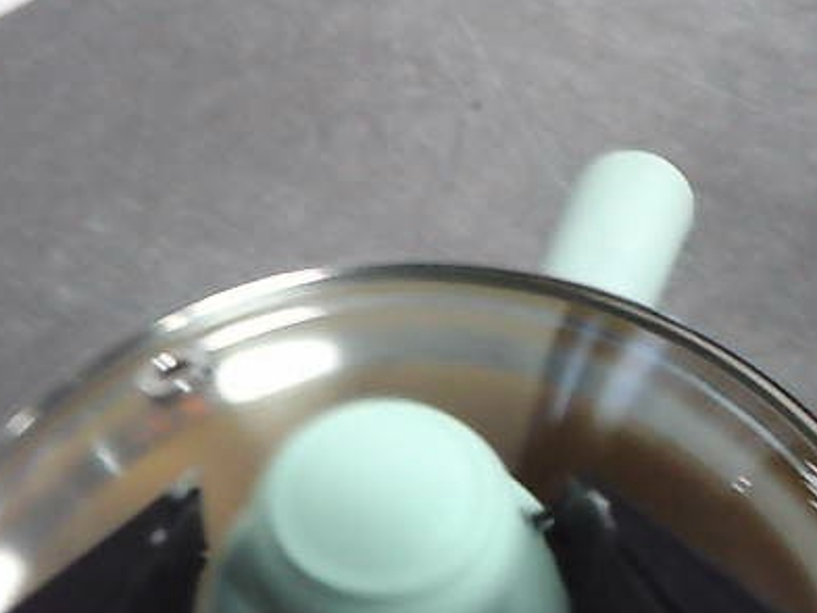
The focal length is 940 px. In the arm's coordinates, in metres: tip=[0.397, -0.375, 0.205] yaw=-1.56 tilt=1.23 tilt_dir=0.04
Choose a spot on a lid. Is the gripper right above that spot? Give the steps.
Lid: pixel (576, 380)
Going straight down, the gripper lands at: (394, 509)
Error right in the picture: about 0.032 m
Error up in the picture: about 0.049 m
Picture right, in the arm's axes = (cos(yaw), sin(yaw)) = (cos(-1.56), sin(-1.56)) = (0.011, -1.000)
Picture up, in the arm's axes = (-sin(yaw), cos(yaw)) = (1.000, 0.011)
Move = error right * picture right + error up * picture up = 0.032 * (0.011, -1.000) + 0.049 * (1.000, 0.011) = (0.049, -0.031) m
Target = tip + move = (0.397, -0.375) + (0.049, -0.031) = (0.446, -0.406) m
Distance to move = sqrt(0.049^2 + (-0.031)^2) = 0.058 m
Lined up (within 0.02 m)? 0.058 >= 0.02, so no
